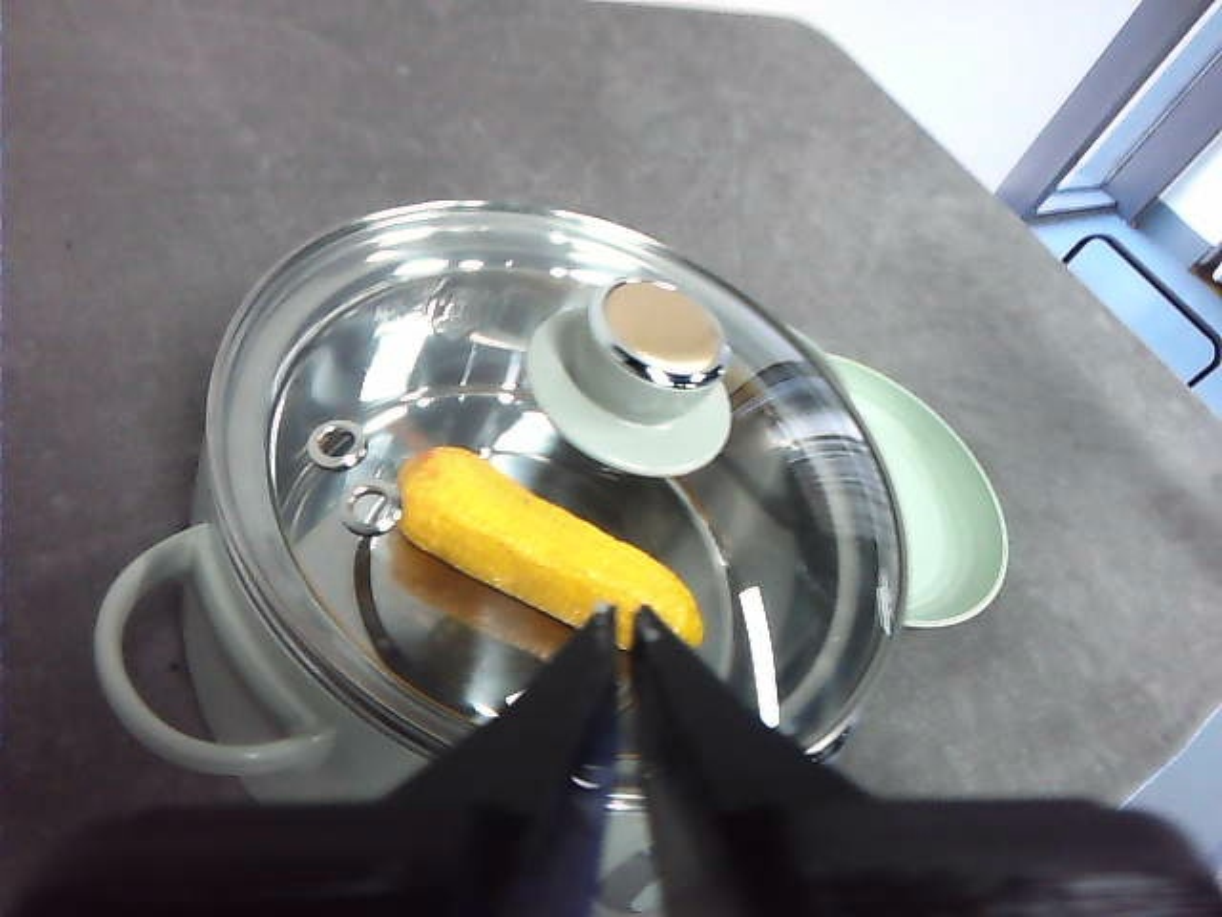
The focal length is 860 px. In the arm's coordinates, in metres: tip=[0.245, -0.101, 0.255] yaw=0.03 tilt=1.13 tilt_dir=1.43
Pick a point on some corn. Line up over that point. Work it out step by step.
Corn: pixel (545, 545)
Going straight down, the gripper lands: below the image
Error right in the image ≈ 0.020 m
Error up in the image ≈ 0.134 m
Image right, in the arm's axes = (cos(yaw), sin(yaw)) = (cos(0.03), sin(0.03)) = (1.000, 0.030)
Image up, in the arm's axes = (-sin(yaw), cos(yaw)) = (-0.030, 1.000)
Move = error right * image right + error up * image up = 0.020 * (1.000, 0.030) + 0.134 * (-0.030, 1.000) = (0.016, 0.135) m
New position = tip + move = (0.245, -0.101) + (0.016, 0.135) = (0.261, 0.034) m
Length of the move = sqrt(0.016^2 + 0.135^2) = 0.136 m
Lined up before moving (within 0.02 m)? 0.136 >= 0.02, so no
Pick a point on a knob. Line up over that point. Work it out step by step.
Knob: pixel (653, 344)
Going straight down, the gripper lands: below the image
Error right in the image ≈ 0.024 m
Error up in the image ≈ 0.132 m
Image right, in the arm's axes = (cos(yaw), sin(yaw)) = (cos(0.03), sin(0.03)) = (1.000, 0.030)
Image up, in the arm's axes = (-sin(yaw), cos(yaw)) = (-0.030, 1.000)
Move = error right * image right + error up * image up = 0.024 * (1.000, 0.030) + 0.132 * (-0.030, 1.000) = (0.020, 0.133) m
New position = tip + move = (0.245, -0.101) + (0.020, 0.133) = (0.265, 0.032) m
Length of the move = sqrt(0.020^2 + 0.133^2) = 0.134 m
Lined up before moving (within 0.02 m)? 0.134 >= 0.02, so no
